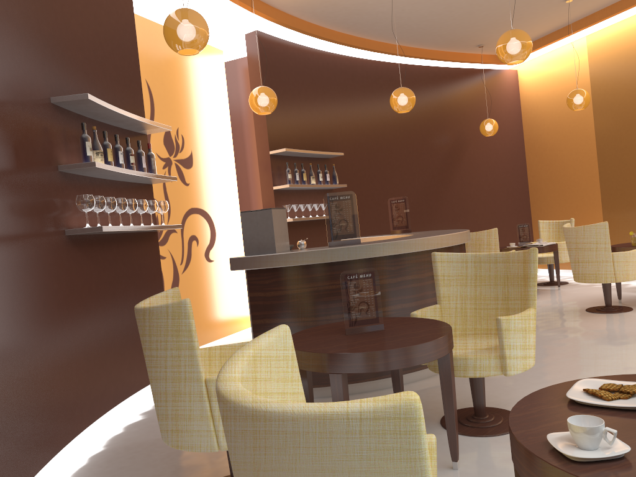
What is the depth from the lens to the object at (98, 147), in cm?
392.5
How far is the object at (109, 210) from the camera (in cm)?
399.3
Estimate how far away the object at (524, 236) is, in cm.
825.8
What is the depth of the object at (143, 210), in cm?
448.1
